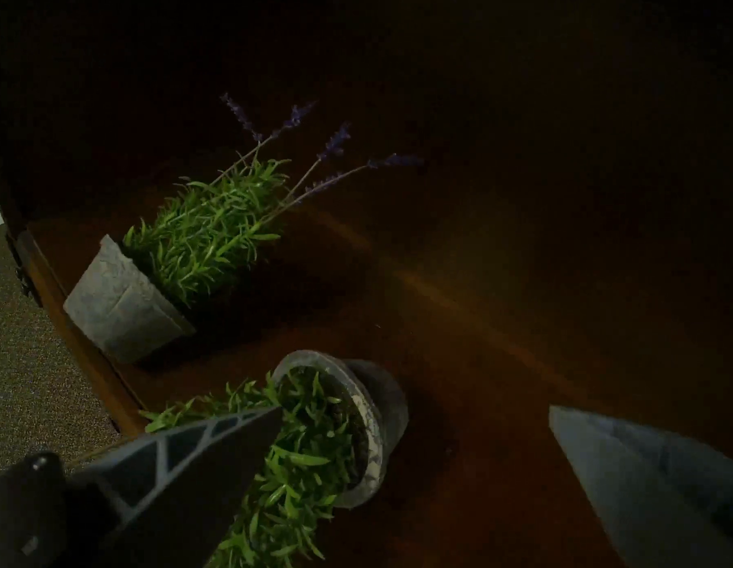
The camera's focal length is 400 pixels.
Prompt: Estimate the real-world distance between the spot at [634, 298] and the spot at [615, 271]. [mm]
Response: 27 mm.

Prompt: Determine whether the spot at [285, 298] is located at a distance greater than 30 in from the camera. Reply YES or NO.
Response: NO.

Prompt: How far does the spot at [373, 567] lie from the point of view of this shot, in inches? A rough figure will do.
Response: 9 in.

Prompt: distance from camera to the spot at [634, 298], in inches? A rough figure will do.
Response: 11 in.

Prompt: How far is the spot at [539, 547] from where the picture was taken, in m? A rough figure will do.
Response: 0.25 m.

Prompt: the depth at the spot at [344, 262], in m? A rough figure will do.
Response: 0.45 m.

